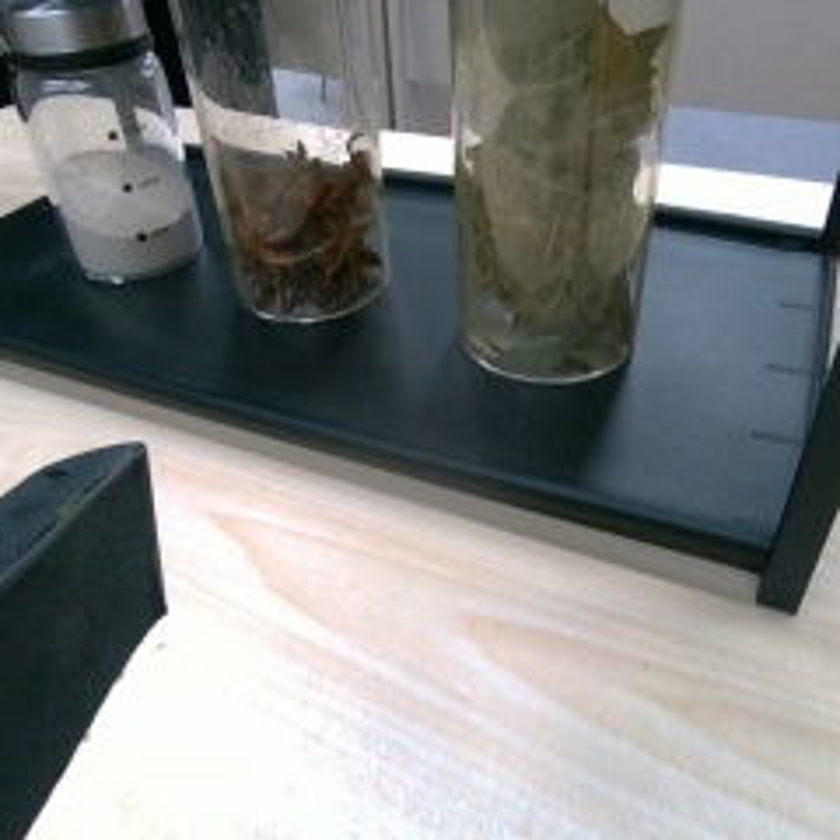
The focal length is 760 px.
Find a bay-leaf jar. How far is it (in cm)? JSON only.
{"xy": [561, 61], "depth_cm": 19.7}
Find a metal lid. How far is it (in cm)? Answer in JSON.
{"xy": [40, 40], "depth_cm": 27.2}
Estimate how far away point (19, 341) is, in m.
0.289
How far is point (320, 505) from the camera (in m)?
0.233
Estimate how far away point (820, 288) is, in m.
0.305
